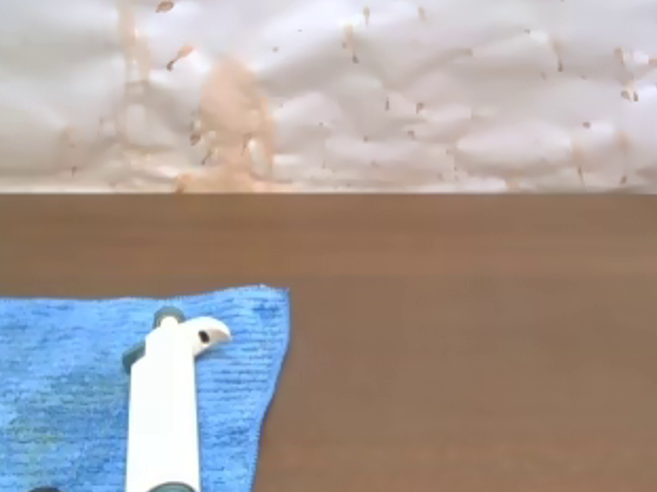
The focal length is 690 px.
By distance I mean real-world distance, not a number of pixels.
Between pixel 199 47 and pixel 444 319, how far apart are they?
31.0 cm

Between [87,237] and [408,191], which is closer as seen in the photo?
[87,237]

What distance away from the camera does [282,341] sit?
41.1cm

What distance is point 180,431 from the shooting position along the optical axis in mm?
323

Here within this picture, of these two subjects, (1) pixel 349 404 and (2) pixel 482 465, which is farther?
(1) pixel 349 404

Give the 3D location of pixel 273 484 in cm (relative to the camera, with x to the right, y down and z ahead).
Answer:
(-2.5, 11.1, 31.6)

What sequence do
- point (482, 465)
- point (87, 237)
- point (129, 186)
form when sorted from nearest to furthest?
point (482, 465), point (87, 237), point (129, 186)

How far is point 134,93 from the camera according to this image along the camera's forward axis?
1.955 feet

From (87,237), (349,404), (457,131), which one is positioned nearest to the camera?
(349,404)

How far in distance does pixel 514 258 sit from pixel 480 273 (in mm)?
36

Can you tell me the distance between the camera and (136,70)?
587 mm

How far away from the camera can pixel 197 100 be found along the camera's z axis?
0.59 meters

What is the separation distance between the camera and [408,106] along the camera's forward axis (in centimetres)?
58.3

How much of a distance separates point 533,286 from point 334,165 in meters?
0.22

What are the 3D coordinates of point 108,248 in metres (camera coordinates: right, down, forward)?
(-0.165, 0.002, 0.535)

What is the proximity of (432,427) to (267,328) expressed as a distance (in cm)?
12.5

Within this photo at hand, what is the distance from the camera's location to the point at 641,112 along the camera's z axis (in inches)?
22.42

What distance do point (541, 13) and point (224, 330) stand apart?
1.173ft

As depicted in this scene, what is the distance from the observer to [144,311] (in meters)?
0.45

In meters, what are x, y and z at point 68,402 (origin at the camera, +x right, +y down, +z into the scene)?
(-0.136, 0.083, 0.369)

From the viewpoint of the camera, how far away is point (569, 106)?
1.878 feet

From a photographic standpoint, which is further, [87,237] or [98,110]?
[98,110]

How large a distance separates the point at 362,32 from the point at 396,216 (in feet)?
0.49
